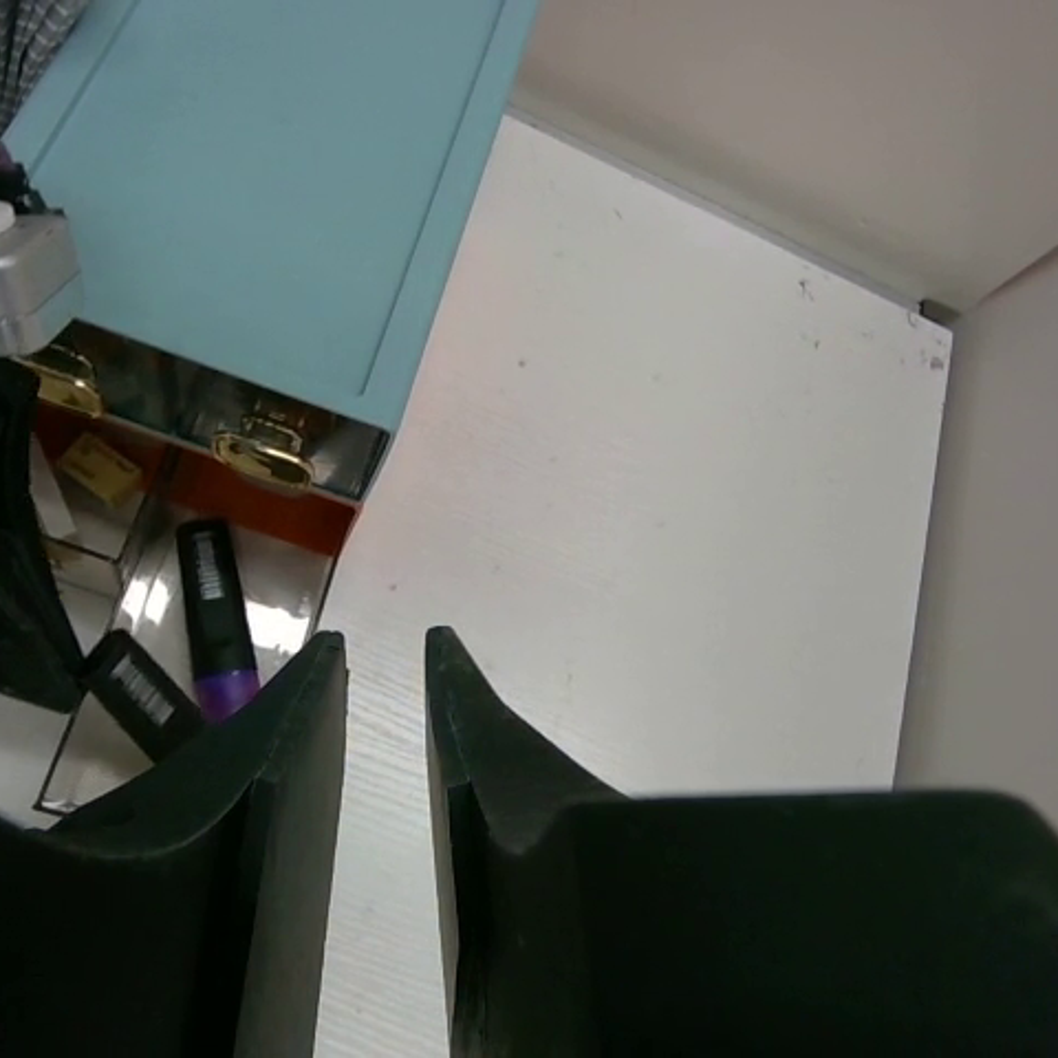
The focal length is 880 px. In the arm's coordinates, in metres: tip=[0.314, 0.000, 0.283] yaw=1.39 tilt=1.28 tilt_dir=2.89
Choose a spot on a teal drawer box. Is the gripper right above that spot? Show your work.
Teal drawer box: pixel (263, 166)
Going straight down, the gripper lands at: (273, 806)
Gap right in the picture ~ -0.026 m
Gap up in the picture ~ 0.211 m
Picture right, in the arm's axes = (cos(yaw), sin(yaw)) = (cos(1.39), sin(1.39)) = (0.180, 0.984)
Picture up, in the arm's axes = (-sin(yaw), cos(yaw)) = (-0.984, 0.180)
Move = gap right * picture right + gap up * picture up = -0.026 * (0.180, 0.984) + 0.211 * (-0.984, 0.180) = (-0.212, 0.012) m
New position = tip + move = (0.314, 0.000) + (-0.212, 0.012) = (0.102, 0.012) m
Distance to move = sqrt((-0.212)**2 + 0.012**2) = 0.212 m
Lined up (within 0.02 m)? 0.212 >= 0.02, so no
